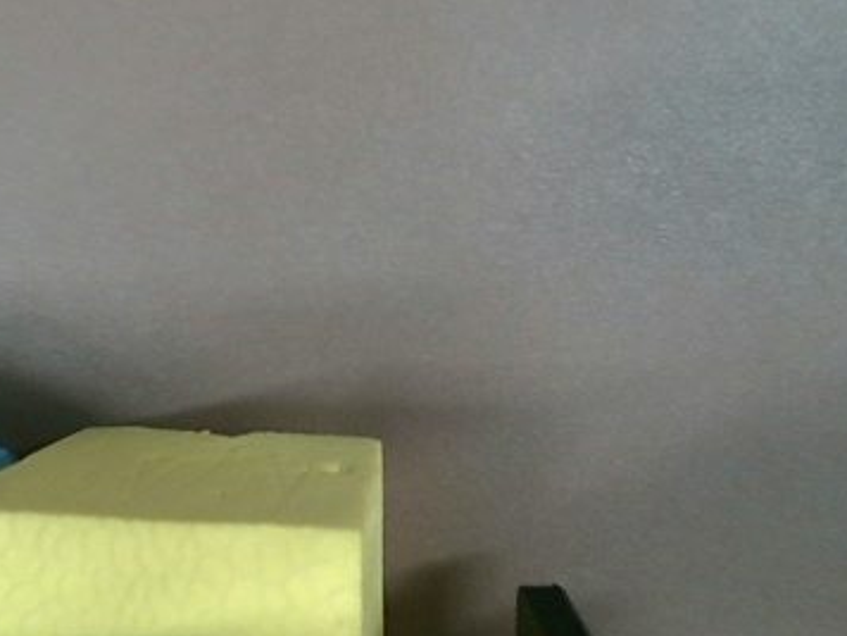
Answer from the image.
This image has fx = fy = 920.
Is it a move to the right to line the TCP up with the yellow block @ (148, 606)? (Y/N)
N
